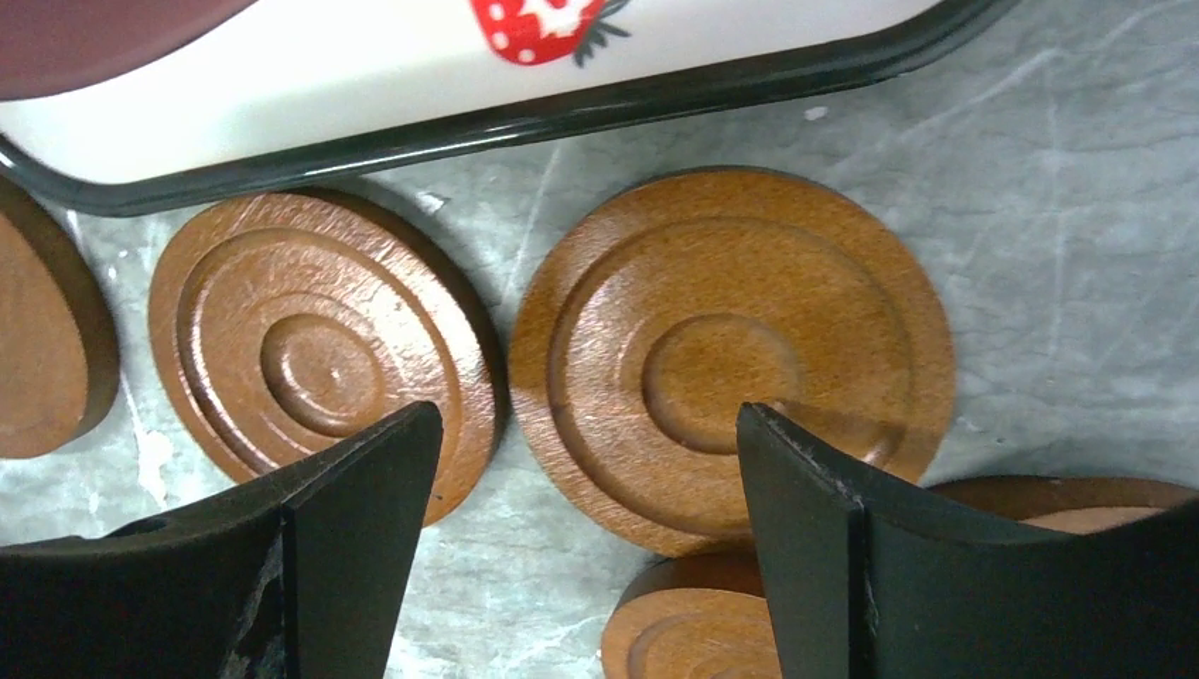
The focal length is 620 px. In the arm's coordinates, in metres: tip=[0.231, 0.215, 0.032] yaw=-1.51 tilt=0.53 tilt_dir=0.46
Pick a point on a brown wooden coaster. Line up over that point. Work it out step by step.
Brown wooden coaster: pixel (323, 326)
Spot straight below the gripper: (603, 384)
Offset right in the picture ≈ -0.083 m
Offset up in the picture ≈ 0.010 m
Picture right, in the arm's axes = (cos(yaw), sin(yaw)) = (cos(-1.51), sin(-1.51)) = (0.061, -0.998)
Picture up, in the arm's axes = (-sin(yaw), cos(yaw)) = (0.998, 0.061)
Move = offset right · picture right + offset up · picture up = -0.083 · (0.061, -0.998) + 0.010 · (0.998, 0.061) = (0.005, 0.083) m
Goal = tip + move = (0.231, 0.215) + (0.005, 0.083) = (0.236, 0.298) m
Length of the move = √(0.005² + 0.083²) = 0.083 m
Lined up to begin with (within 0.02 m)? 0.083 ≥ 0.02, so no
